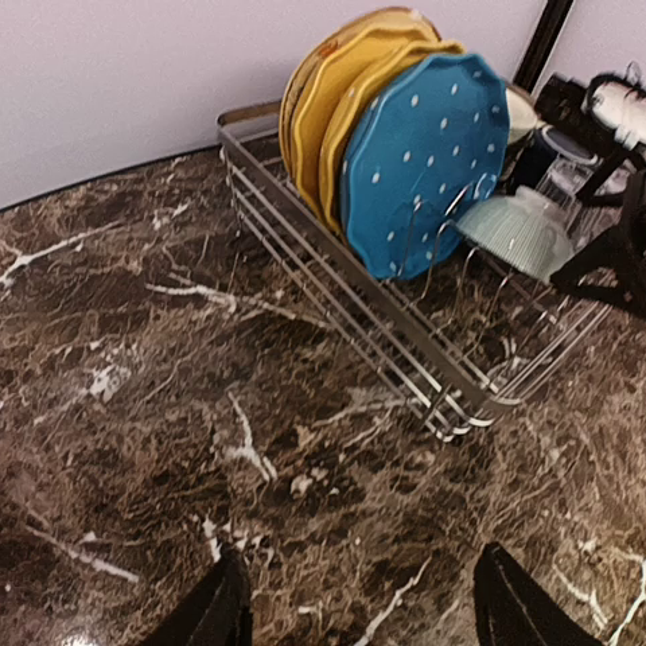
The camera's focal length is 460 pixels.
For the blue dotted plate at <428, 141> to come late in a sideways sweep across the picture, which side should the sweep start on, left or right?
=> left
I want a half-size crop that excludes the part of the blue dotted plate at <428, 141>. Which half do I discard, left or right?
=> right
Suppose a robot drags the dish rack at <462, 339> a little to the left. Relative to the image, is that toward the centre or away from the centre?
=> toward the centre
